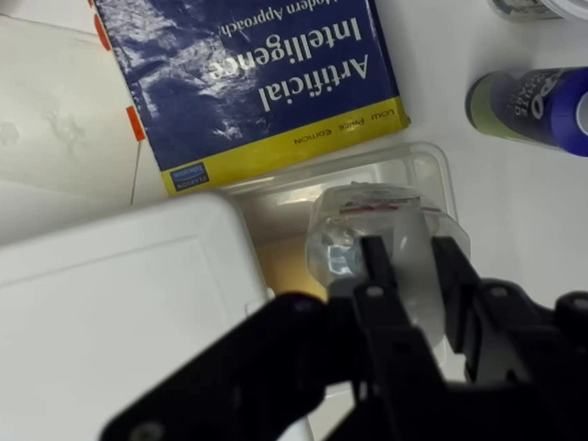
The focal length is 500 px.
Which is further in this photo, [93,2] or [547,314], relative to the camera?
[93,2]

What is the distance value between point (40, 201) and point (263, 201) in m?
0.184

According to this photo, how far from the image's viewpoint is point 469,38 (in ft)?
1.295

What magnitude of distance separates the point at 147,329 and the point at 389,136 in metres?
0.234

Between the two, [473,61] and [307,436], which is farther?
[473,61]

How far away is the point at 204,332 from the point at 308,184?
143 millimetres

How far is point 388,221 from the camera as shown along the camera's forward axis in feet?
0.573

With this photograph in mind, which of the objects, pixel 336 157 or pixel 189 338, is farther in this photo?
pixel 336 157

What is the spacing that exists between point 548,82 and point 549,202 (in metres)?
0.173

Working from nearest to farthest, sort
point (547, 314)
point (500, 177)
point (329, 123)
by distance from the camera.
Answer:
point (547, 314) < point (329, 123) < point (500, 177)

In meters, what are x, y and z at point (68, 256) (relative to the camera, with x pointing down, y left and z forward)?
(0.023, 0.140, 0.319)

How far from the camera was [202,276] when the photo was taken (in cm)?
31.2

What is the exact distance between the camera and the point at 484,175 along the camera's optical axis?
0.424 m

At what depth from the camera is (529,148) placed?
16.51 inches

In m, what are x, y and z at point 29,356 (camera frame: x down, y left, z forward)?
(0.089, 0.172, 0.336)

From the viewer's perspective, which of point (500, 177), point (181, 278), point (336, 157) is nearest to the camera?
point (181, 278)

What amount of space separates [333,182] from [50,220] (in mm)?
235

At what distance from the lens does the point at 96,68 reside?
1.290ft

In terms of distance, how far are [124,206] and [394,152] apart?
226mm

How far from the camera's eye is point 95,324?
1.079 ft

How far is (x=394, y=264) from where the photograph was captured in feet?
0.531

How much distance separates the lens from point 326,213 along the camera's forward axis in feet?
0.636

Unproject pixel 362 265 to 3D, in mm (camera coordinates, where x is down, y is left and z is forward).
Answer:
(14, -21, 152)
